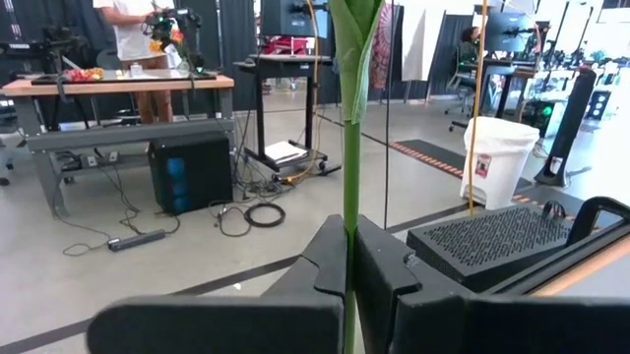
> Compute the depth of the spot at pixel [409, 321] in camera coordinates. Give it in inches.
Around 2.1 inches
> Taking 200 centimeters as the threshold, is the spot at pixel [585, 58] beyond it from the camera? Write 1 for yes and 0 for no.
1
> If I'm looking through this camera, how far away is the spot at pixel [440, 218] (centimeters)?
Around 225.2 centimeters
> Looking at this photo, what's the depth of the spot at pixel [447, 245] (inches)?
Around 37.4 inches
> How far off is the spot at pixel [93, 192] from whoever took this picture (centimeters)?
Around 246.1 centimeters
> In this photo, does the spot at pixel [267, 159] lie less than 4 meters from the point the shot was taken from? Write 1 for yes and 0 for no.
1
